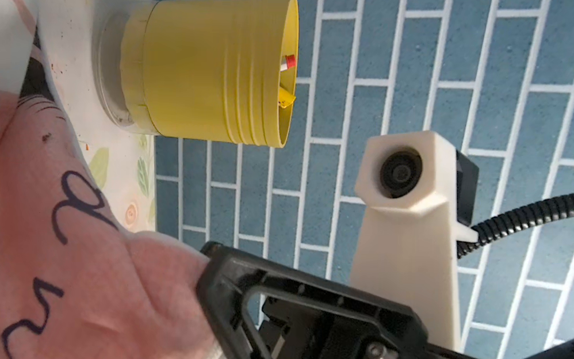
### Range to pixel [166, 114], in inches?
12.1 in

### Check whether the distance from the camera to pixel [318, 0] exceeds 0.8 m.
no

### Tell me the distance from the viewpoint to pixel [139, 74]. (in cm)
29.6 cm

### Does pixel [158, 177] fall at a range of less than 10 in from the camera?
no

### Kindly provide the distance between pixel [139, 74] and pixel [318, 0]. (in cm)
22.0 cm

